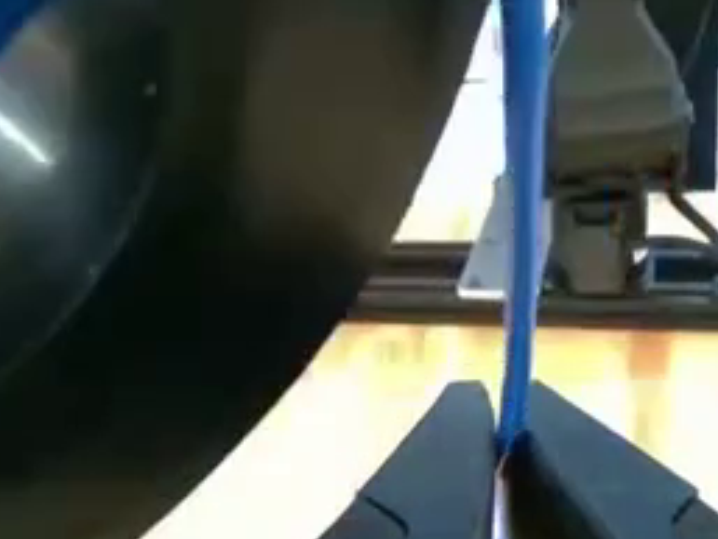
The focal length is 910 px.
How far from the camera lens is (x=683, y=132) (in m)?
0.477

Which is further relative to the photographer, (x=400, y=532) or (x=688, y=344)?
(x=688, y=344)

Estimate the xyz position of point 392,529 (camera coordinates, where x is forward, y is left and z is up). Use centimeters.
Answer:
(6.8, -0.3, -1.9)

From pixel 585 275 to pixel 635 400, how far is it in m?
0.085

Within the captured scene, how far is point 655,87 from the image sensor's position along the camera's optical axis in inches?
18.36

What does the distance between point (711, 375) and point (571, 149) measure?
144mm

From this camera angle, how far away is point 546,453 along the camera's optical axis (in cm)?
8.1

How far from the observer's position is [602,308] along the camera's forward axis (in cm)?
53.1

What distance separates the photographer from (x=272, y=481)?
1.525 feet

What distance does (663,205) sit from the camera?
60.8 cm

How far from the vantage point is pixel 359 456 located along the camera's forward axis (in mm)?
472

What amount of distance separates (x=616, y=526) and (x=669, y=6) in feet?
2.893

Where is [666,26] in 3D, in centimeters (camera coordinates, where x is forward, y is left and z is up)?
(86.7, -29.9, 23.6)

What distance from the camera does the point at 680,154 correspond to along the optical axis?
486mm

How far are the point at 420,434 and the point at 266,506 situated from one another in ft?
1.247

